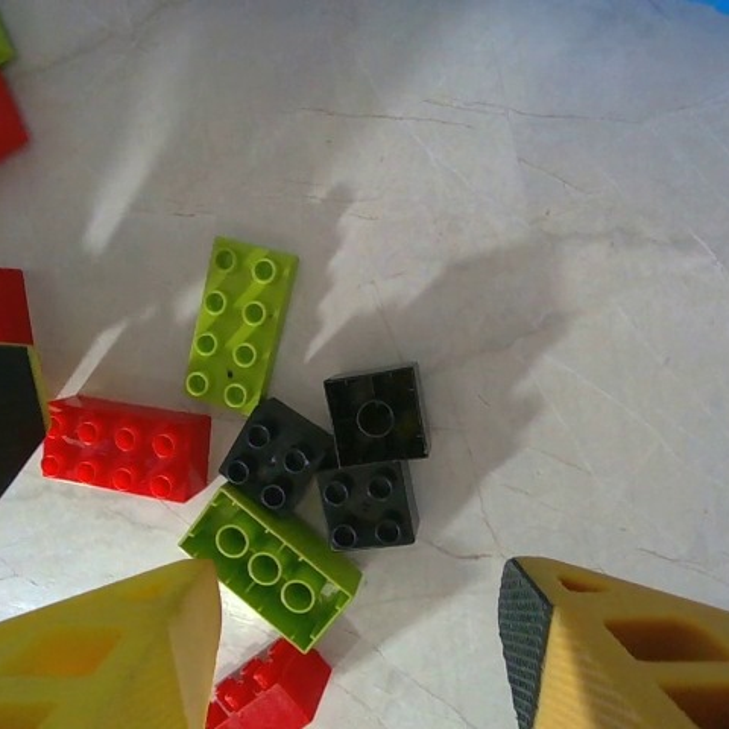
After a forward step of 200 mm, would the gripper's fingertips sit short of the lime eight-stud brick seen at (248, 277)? no
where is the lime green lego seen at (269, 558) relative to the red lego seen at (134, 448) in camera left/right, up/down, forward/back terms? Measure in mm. right 51 mm, down 42 mm, forward 3 mm
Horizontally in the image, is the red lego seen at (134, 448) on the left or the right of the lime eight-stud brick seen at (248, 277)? left
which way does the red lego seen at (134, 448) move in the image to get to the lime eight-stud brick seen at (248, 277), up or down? up
